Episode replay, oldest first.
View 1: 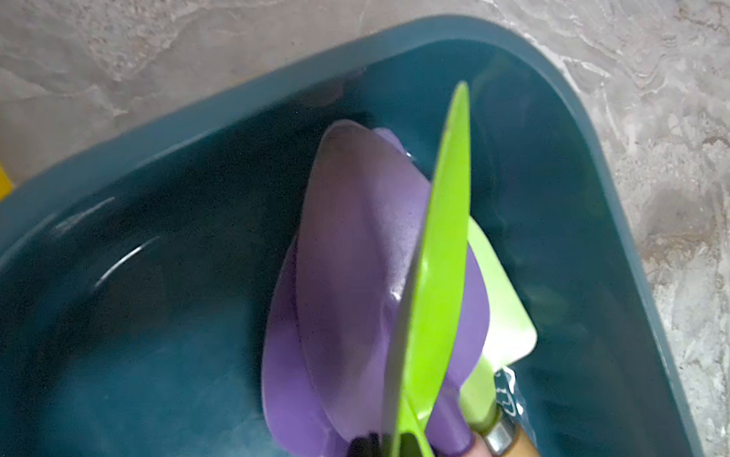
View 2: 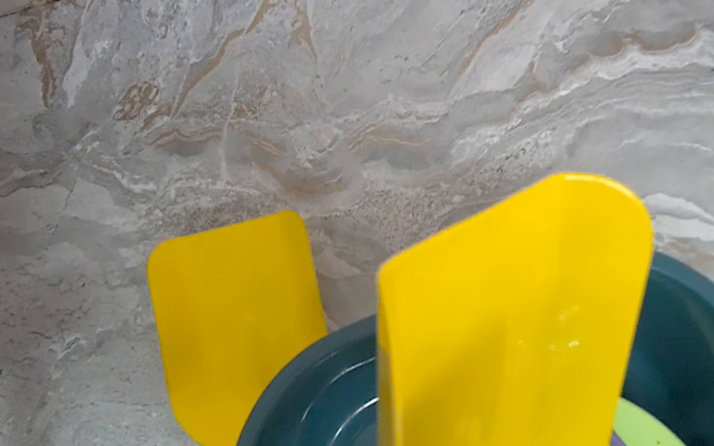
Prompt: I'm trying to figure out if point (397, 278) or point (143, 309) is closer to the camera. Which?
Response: Point (397, 278)

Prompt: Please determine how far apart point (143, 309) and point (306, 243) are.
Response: 0.080 m

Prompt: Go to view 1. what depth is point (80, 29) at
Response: 0.123 m

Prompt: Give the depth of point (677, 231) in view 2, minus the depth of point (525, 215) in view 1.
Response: 0.078 m

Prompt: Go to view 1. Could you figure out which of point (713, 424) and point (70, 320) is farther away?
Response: Point (713, 424)

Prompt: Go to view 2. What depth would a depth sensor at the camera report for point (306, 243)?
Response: 0.228 m

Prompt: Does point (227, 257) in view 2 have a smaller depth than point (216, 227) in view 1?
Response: Nope

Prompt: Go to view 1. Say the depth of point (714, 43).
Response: 0.281 m

